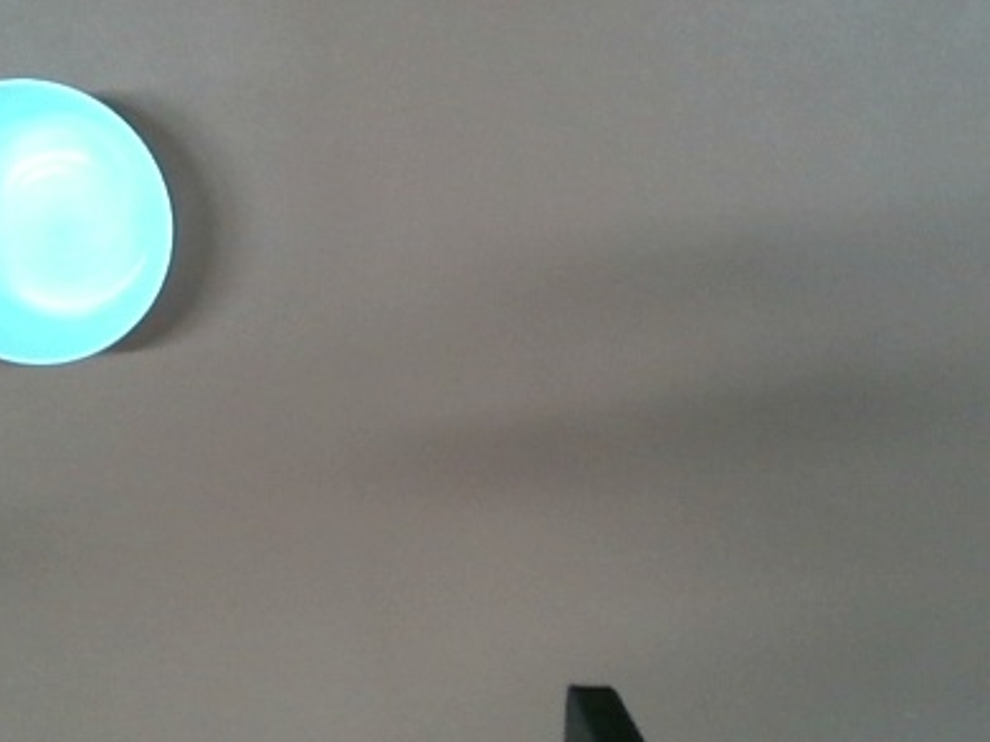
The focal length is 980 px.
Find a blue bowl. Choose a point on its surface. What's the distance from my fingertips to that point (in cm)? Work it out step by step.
Where the fingertips would meet: pixel (286, 707), depth ≈ 16.4 cm
Blue bowl: pixel (31, 226), depth ≈ 45.1 cm
Forward = object depth - fingertip depth = 45.1 - 16.4 = 28.7 cm
Right of the fingertips ≈ -13.6 cm
Down from the fingertips ≈ -11.7 cm
Straight-line distance = sqrt(forward^2 + right^2 + down^2) = sqrt(28.7^2 + (-13.6)^2 + (-11.7)^2) = 33.8 cm
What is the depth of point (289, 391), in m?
0.472
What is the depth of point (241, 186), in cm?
45.3
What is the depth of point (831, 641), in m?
0.495
